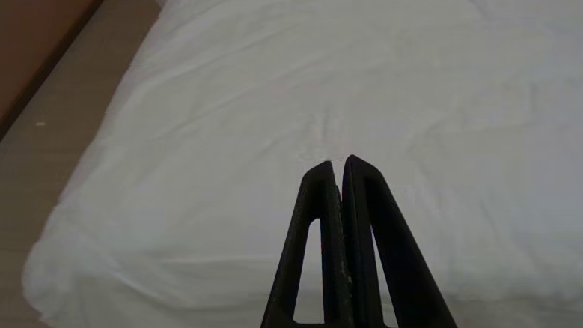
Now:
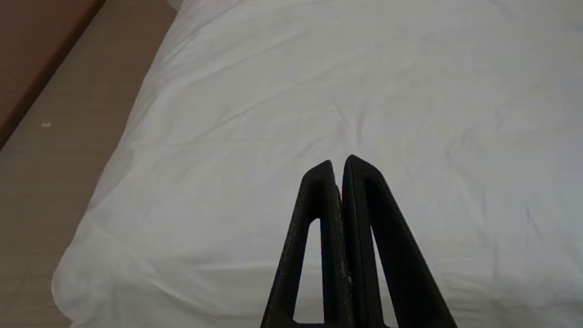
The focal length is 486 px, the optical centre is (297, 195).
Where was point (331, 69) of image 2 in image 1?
[304, 67]
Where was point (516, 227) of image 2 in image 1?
[473, 223]
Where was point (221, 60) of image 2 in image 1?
[197, 58]
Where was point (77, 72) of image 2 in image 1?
[72, 71]
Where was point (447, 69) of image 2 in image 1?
[419, 67]
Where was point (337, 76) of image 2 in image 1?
[310, 74]
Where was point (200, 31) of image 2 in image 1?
[179, 30]
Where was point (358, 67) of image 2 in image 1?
[330, 66]
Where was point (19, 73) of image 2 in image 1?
[15, 72]
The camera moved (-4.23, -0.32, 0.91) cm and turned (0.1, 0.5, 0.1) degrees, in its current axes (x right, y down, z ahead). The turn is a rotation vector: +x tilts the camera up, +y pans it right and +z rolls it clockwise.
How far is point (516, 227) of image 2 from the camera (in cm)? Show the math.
Match in image 1: (473, 223)
Lens distortion: small
Without the rotation = (473, 223) rotated by (-0.1, -0.5, -0.1) degrees = (468, 223)
Disparity in x = 468 - 516 = -48 px
Pixels from centre = 468 - 297 = 171 px
Depth = (focal length * move right - pixels from centre * move ahead) / disparity = (486 * (-4.23) - 171 * 0.91) / (-48) = (-2055.78 - 155.61) / (-48) = -2211.39 / (-48) = 46.1 cm
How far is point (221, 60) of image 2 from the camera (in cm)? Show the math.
Match in image 1: (197, 58)
Lens distortion: small
Without the rotation = (197, 58) rotated by (-0.1, -0.5, -0.1) degrees = (192, 59)
Disparity in x = 192 - 221 = -29 px
Pixels from centre = 192 - 297 = -105 px
Depth = (focal length * move right - pixels from centre * move ahead) / disparity = (486 * (-4.23) - (-105) * 0.91) / (-29) = (-2055.78 - (-95.55)) / (-29) = -1960.23 / (-29) = 67.6 cm
